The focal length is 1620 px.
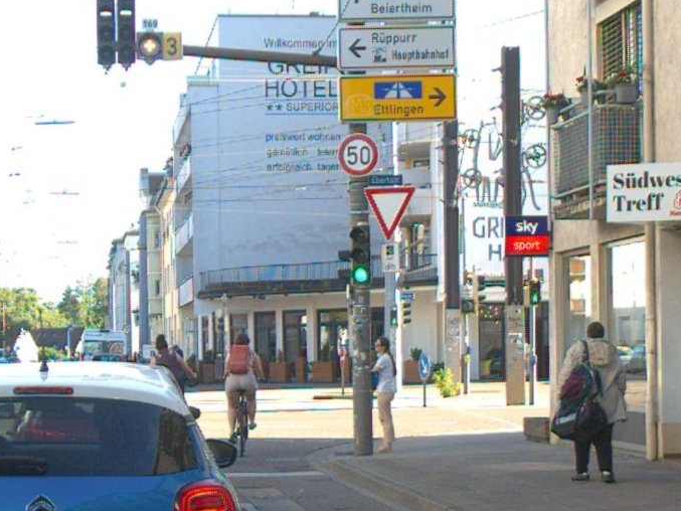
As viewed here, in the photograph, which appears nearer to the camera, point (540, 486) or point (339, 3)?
point (540, 486)

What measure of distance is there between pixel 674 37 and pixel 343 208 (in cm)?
5617

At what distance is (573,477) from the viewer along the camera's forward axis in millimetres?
17321

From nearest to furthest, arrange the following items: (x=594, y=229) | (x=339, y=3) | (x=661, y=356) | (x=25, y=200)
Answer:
(x=661, y=356) → (x=594, y=229) → (x=339, y=3) → (x=25, y=200)

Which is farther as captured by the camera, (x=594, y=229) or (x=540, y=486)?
(x=594, y=229)

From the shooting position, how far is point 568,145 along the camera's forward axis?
827 inches

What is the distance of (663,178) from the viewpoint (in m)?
18.0

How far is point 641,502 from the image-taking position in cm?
1451

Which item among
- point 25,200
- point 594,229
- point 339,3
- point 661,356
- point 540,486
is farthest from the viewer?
point 25,200

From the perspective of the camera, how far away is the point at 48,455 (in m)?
6.05

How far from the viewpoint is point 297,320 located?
72.1 meters

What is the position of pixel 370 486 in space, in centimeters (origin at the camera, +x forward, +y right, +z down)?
(1911, 35, 259)

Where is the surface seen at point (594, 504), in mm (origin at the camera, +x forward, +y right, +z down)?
(14756, 2285, 2139)

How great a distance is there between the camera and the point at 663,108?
1932 centimetres

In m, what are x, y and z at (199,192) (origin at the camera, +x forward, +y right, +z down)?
(74.15, -6.45, -2.74)

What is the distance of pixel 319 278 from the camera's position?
74.6 metres

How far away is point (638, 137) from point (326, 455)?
7.04 meters

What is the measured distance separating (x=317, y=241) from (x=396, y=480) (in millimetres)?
56570

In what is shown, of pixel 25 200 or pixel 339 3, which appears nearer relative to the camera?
pixel 339 3

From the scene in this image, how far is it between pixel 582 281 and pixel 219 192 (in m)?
51.5

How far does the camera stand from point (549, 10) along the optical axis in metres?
23.8

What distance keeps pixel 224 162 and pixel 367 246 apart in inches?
295

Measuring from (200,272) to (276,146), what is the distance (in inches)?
255
